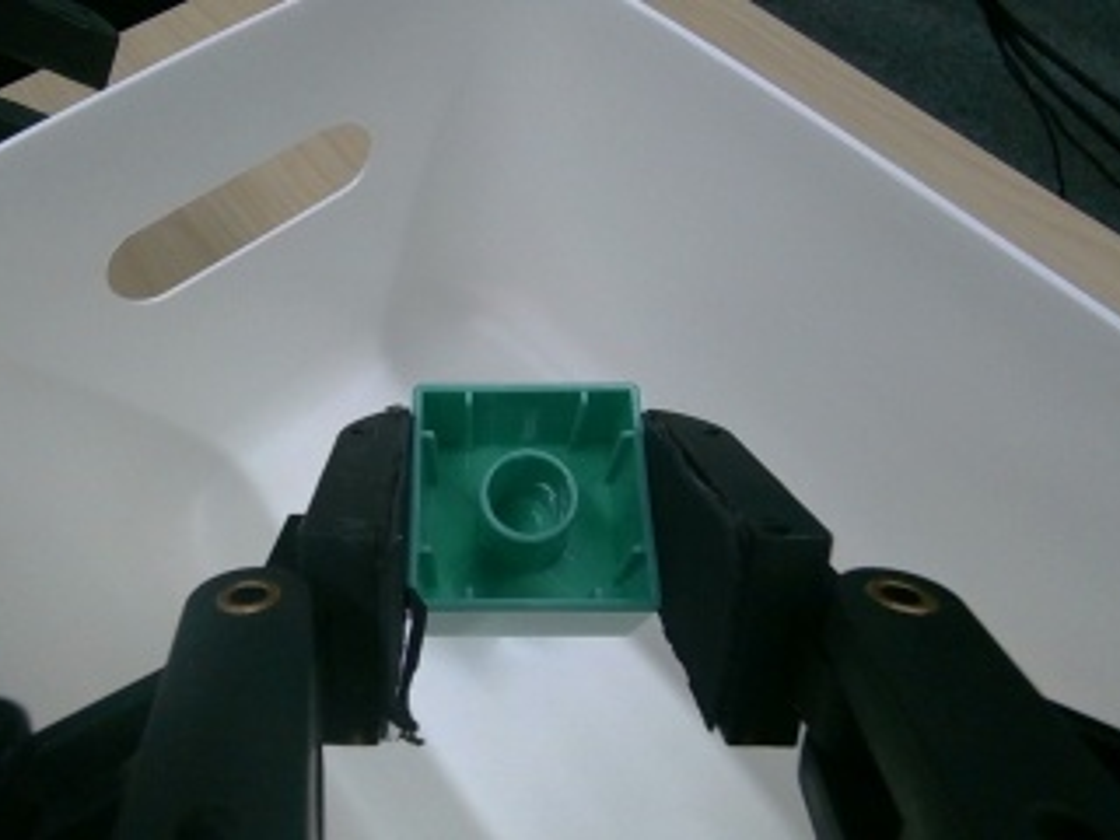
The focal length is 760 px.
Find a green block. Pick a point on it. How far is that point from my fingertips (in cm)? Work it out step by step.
Where the fingertips would meet: at (521, 463), depth ≈ 11.2 cm
Green block: at (530, 512), depth ≈ 10.5 cm
Forward = object depth - fingertip depth = 10.5 - 11.2 = -0.7 cm
Right of the fingertips ≈ 0.1 cm
Down from the fingertips ≈ 0.6 cm
Distance = √(forward² + right² + down²) = √((-0.7)² + 0.1² + 0.6²) = 0.9 cm
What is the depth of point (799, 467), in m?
0.222
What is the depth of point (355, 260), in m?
0.256
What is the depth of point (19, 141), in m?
0.159
